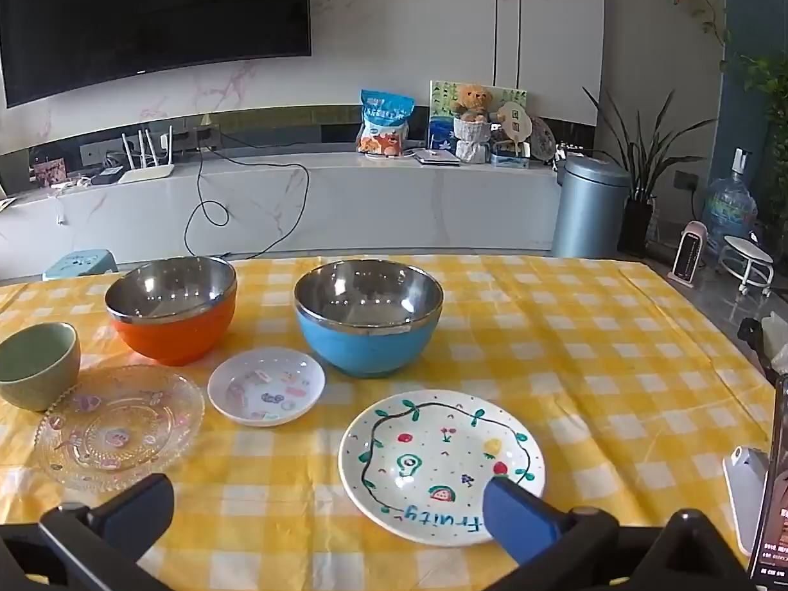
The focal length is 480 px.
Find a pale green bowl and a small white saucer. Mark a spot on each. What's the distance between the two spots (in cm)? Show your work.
Pale green bowl: at (21, 364), depth ≈ 39.8 cm
Small white saucer: at (264, 387), depth ≈ 40.8 cm
Difference across the image ≈ 24.3 cm
Depth difference = 40.8 - 39.8 = 1.0 cm
Distance = √(difference across the image² + depth difference²) = √(24.3² + 1.0²) = 24.3 cm
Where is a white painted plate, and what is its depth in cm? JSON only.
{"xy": [417, 460], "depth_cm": 33.4}
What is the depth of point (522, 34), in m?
1.41
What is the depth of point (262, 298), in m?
0.54
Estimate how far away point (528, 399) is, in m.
0.39
